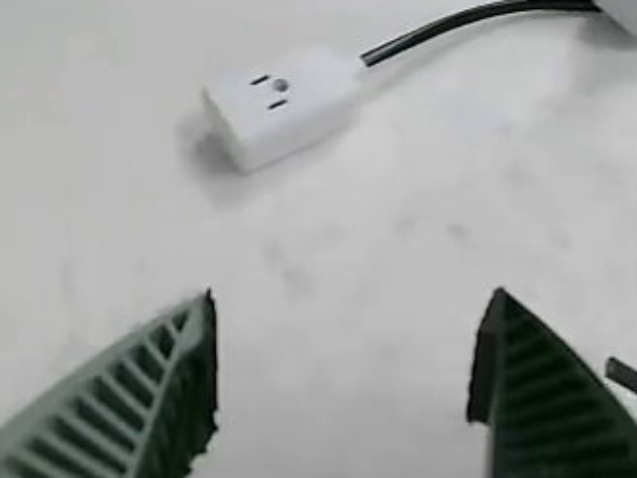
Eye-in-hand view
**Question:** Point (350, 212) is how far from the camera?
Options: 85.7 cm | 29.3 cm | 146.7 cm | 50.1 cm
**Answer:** 29.3 cm

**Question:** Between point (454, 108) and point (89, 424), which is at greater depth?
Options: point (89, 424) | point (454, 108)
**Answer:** point (454, 108)

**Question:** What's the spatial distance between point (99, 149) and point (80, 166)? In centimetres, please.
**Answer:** 1.0 cm

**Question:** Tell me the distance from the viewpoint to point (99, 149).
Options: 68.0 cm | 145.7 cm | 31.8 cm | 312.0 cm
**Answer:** 31.8 cm

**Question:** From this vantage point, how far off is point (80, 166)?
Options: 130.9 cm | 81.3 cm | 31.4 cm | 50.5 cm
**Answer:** 31.4 cm

